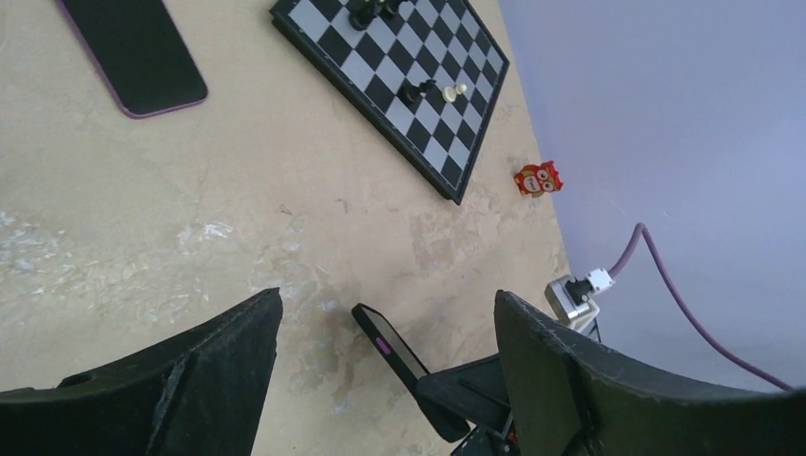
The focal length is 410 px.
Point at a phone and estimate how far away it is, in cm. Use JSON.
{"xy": [126, 32], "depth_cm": 31.6}
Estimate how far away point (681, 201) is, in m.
0.664
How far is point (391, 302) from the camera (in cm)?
47.3
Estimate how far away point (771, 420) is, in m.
0.040
